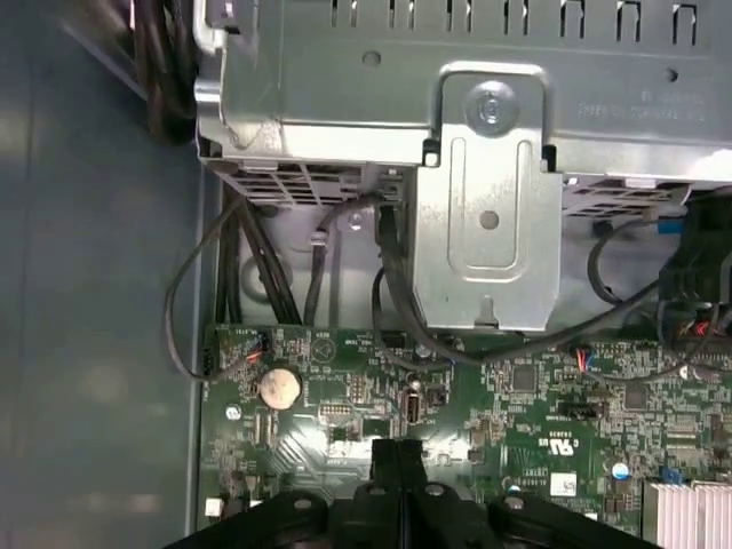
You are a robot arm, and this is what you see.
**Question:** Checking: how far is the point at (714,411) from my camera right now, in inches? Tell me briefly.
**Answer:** The distance between the lens and the point at (714,411) is 9.1 inches.

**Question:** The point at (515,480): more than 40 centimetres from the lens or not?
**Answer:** No.

